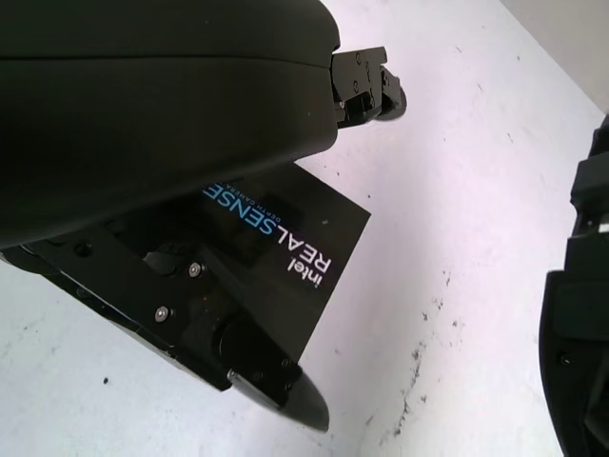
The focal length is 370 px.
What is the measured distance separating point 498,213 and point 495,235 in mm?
21

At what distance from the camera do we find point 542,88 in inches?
16.34

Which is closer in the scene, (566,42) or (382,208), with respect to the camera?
(382,208)

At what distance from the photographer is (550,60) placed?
1.454 ft

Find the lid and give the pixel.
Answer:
(284, 238)

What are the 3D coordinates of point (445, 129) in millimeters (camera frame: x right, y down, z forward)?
(122, -82, 318)

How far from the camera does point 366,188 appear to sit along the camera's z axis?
0.26 metres

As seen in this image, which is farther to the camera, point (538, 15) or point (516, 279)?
point (538, 15)

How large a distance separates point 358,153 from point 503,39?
0.896ft

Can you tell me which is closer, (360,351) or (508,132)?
(360,351)

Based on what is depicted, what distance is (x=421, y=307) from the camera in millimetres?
265

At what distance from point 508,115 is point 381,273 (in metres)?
0.23

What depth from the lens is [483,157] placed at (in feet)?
1.09

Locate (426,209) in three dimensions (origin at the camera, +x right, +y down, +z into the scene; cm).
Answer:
(9.5, -1.2, 28.7)

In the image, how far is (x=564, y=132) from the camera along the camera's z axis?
409 millimetres

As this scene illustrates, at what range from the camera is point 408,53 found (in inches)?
12.73

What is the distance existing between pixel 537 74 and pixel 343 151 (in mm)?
308

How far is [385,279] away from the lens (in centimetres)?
25.5
